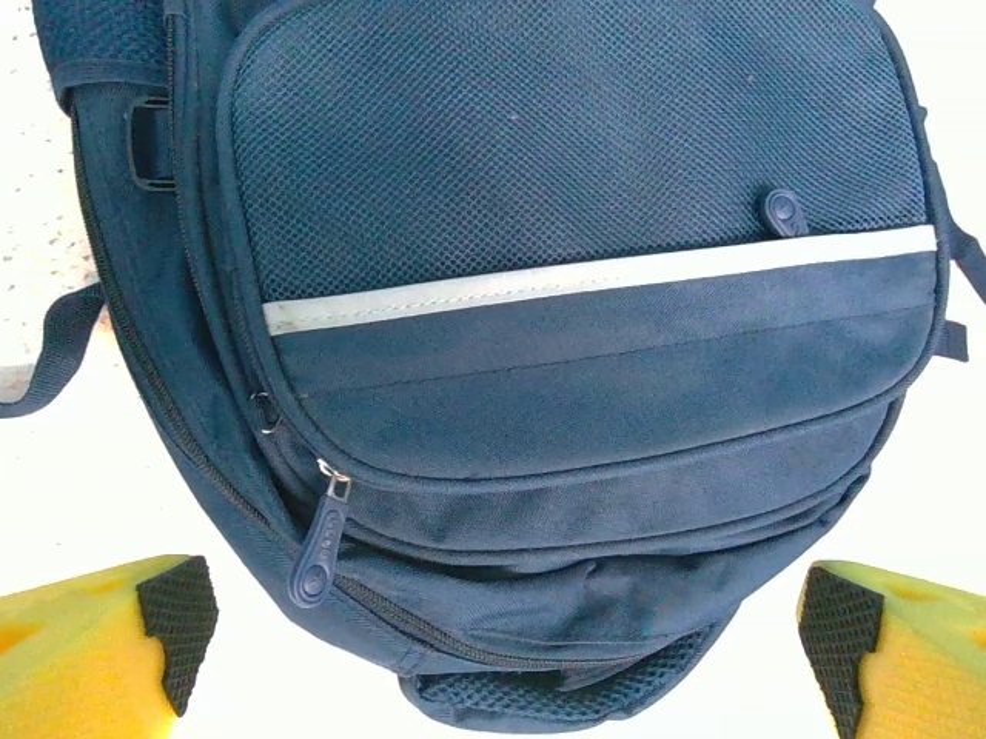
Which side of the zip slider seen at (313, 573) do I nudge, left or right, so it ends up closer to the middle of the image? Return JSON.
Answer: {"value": "left"}
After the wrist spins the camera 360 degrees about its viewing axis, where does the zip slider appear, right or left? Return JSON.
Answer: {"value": "left"}
